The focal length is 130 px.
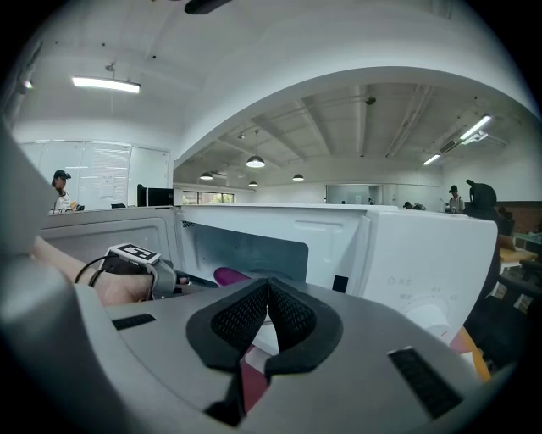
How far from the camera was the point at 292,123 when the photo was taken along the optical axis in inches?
131.28

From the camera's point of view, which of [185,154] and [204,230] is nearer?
[204,230]

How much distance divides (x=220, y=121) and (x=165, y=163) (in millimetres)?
2063

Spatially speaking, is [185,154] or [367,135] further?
[367,135]

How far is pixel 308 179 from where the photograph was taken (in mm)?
6062

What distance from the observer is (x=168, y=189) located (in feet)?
4.795

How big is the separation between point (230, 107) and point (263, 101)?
1.933 ft

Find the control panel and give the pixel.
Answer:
(423, 314)

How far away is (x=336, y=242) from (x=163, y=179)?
364.2 cm

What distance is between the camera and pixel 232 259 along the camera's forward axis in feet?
1.364

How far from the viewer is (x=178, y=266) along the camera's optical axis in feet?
0.831

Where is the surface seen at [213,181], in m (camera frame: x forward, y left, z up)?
(5.604, 2.643, 1.499)

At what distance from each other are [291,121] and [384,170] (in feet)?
14.942

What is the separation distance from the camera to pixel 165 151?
241.3 centimetres

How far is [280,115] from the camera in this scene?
9.787ft

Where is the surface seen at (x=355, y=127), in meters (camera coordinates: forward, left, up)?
(3.180, -2.711, 2.756)

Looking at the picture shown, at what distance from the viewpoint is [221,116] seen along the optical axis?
1527 mm
